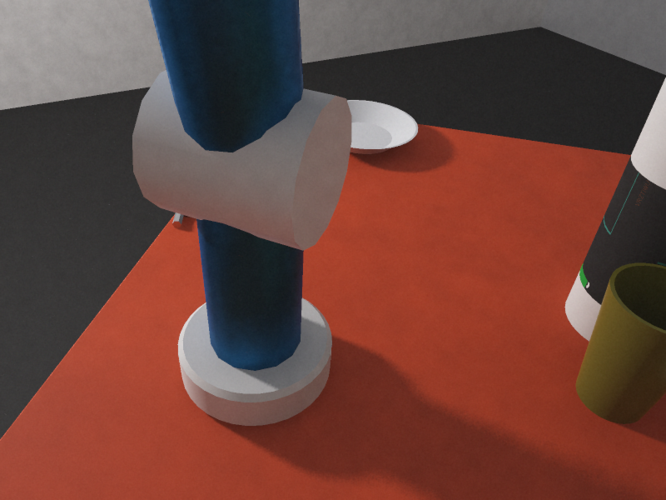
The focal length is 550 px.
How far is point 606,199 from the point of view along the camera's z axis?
0.668m

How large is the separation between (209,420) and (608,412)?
0.966ft

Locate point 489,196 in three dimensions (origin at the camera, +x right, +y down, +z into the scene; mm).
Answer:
(187, -64, 658)

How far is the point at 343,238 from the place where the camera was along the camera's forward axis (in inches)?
22.62

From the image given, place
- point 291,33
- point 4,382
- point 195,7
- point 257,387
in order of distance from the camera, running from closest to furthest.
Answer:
point 195,7 < point 291,33 < point 257,387 < point 4,382

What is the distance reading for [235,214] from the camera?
29.5cm

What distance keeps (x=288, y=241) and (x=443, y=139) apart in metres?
0.522

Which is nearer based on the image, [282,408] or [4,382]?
[282,408]

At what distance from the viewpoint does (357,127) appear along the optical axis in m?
0.772

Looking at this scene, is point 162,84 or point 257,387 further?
point 257,387

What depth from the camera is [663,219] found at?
1.293 feet

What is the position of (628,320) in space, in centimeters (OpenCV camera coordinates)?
(19.2, 4.6, 35.9)

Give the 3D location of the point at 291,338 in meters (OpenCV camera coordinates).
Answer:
(-0.029, 0.063, 0.390)

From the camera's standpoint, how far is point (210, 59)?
0.240m

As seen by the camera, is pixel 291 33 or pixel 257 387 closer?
pixel 291 33

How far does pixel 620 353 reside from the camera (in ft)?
1.234

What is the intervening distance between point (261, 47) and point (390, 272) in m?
0.326

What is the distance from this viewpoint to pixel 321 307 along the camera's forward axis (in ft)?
1.620

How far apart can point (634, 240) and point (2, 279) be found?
5.977 ft

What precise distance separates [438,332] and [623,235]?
164 mm

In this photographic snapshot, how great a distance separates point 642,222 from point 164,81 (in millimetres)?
344

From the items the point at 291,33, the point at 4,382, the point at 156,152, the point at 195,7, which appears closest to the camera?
the point at 195,7

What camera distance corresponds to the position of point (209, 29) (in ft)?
0.752
